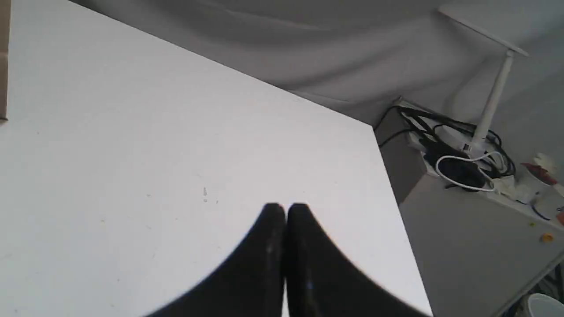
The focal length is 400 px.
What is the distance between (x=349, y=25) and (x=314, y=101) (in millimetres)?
278

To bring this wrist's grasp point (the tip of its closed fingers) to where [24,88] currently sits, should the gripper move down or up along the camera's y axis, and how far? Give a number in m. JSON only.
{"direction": "up", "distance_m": 0.081}

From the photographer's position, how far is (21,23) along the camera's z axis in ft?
1.742

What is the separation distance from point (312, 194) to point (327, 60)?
0.831 metres

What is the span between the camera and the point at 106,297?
0.944ft

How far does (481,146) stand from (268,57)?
681 millimetres

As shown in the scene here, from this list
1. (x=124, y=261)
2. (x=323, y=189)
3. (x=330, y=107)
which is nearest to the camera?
(x=124, y=261)

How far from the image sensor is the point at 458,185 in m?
1.026

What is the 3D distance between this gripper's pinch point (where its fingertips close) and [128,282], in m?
0.233

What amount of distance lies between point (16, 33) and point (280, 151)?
1.205 feet

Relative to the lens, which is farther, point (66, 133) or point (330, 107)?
point (330, 107)

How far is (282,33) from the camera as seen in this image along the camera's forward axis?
1.163 meters

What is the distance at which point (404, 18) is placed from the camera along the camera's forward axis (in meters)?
1.188

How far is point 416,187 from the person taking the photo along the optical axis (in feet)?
3.468

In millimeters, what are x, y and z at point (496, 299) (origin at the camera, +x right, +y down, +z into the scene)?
(629, 488, 1204)

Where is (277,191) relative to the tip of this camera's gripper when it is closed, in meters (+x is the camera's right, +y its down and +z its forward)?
(-0.010, 0.035, 0.348)

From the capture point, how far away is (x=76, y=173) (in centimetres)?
36.7

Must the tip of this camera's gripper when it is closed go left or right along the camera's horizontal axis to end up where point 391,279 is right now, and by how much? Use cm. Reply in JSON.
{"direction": "right", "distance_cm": 11.2}

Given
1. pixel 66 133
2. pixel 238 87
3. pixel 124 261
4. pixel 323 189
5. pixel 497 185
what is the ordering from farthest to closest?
pixel 497 185
pixel 238 87
pixel 323 189
pixel 66 133
pixel 124 261

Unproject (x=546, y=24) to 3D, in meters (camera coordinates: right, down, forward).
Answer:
(0.744, -0.322, 1.151)

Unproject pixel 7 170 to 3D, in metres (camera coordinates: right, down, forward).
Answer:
(-0.235, 0.029, 0.339)

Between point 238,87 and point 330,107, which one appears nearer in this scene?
point 238,87

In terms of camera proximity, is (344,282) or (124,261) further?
(124,261)

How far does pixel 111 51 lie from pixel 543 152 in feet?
4.549

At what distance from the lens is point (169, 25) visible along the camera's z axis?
1.136 m

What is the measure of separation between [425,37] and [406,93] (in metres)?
0.196

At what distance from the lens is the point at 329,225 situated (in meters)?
0.458
